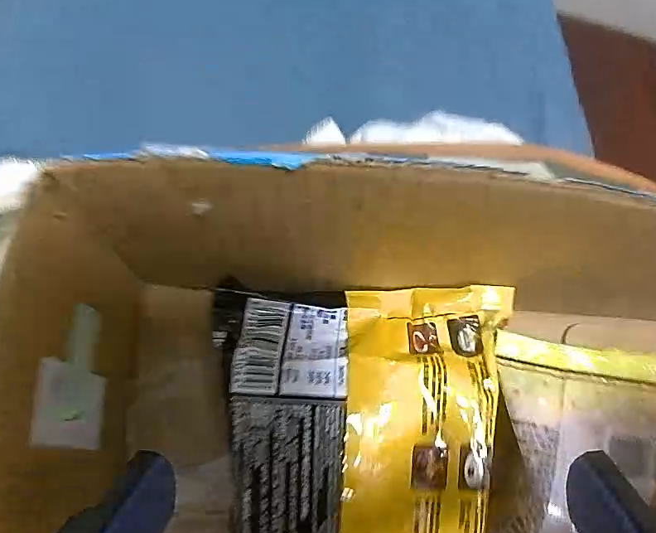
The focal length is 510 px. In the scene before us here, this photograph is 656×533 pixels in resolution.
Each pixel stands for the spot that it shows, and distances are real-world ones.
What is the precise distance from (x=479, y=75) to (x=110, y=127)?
1.855 ft

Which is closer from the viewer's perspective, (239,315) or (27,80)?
(239,315)

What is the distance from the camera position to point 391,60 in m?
0.73

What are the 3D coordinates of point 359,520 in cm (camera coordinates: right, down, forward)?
(1.0, 9.1, 16.6)

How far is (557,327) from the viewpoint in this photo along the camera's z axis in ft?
0.73

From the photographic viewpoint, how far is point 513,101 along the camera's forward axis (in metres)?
0.72

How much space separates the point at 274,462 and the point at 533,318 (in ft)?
0.44

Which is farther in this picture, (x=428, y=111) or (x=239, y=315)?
(x=428, y=111)

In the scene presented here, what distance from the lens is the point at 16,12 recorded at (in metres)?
0.78

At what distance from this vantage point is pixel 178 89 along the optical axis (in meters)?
0.71

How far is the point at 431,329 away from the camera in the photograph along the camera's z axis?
0.20 metres

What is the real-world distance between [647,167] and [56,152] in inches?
57.17

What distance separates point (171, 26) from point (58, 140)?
264mm

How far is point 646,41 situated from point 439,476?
1923 mm

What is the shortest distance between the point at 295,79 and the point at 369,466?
65.0 centimetres

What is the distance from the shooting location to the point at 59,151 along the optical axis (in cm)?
67.8

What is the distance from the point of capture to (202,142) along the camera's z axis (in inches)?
26.80

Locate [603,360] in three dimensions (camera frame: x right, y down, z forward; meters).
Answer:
(0.114, 0.038, 0.186)

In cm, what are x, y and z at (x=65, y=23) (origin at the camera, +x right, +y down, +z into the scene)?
(-48.5, -45.0, 76.3)

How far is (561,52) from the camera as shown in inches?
30.36
